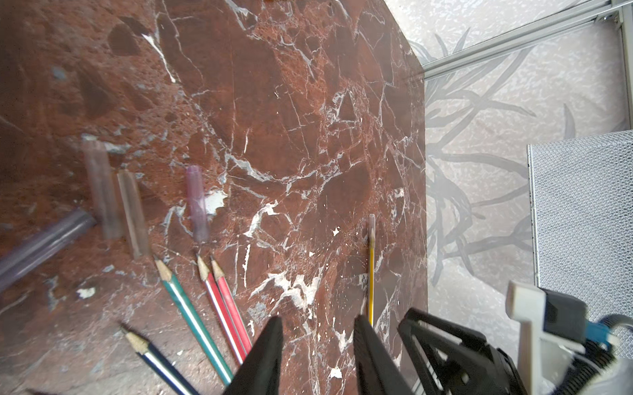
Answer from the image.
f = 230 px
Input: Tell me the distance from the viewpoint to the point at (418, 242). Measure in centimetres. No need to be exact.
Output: 53 centimetres or so.
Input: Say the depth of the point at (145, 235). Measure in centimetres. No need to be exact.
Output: Looks like 13 centimetres.
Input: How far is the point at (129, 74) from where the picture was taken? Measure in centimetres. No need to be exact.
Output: Roughly 13 centimetres from the viewpoint.
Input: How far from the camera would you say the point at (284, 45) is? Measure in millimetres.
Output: Depth: 226 millimetres.
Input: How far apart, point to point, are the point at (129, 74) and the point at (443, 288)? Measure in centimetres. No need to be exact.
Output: Best guess: 74 centimetres.
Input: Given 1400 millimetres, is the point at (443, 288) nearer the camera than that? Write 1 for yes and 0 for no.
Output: 1
